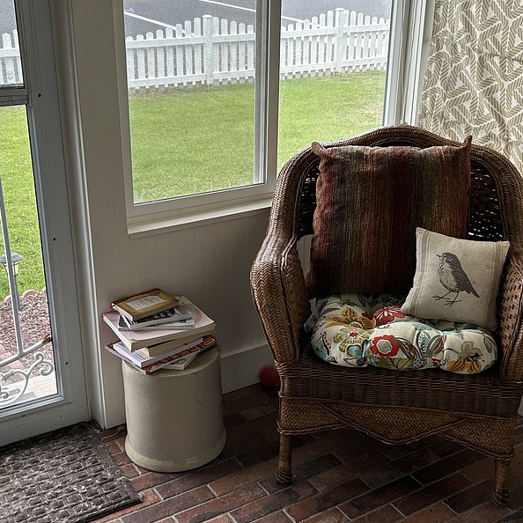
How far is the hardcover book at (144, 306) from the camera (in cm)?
242.6
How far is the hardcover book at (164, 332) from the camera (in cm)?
233.6
